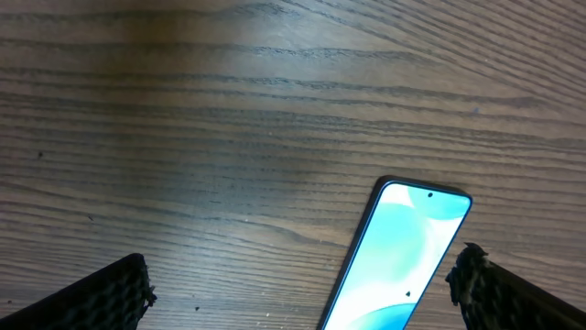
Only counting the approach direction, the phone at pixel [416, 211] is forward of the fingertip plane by 10 centimetres.
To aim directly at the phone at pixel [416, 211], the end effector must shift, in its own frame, down.
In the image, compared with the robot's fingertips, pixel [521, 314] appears lower.
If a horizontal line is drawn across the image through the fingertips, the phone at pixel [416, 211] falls above it.
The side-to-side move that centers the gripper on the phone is 9 centimetres to the right.
